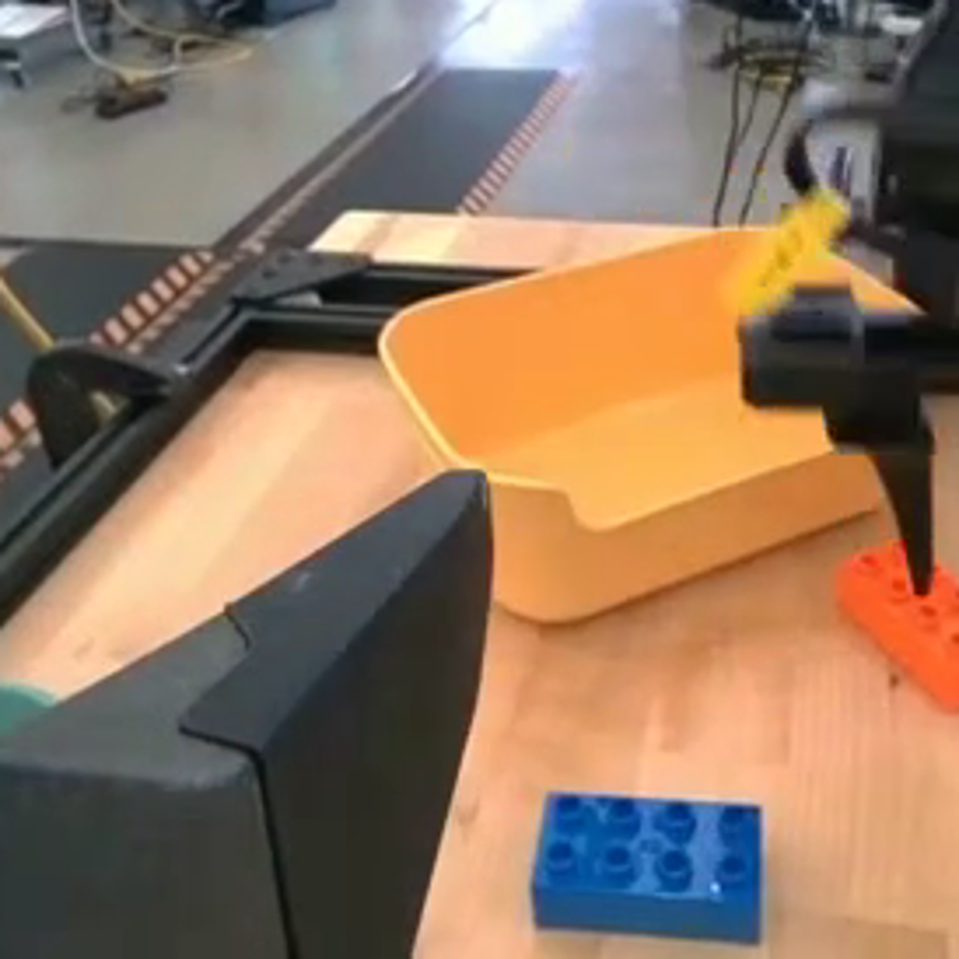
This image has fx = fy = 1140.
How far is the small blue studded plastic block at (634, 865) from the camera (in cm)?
31.6
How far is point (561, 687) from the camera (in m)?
0.395
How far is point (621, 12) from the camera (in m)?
4.503
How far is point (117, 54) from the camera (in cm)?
416.0
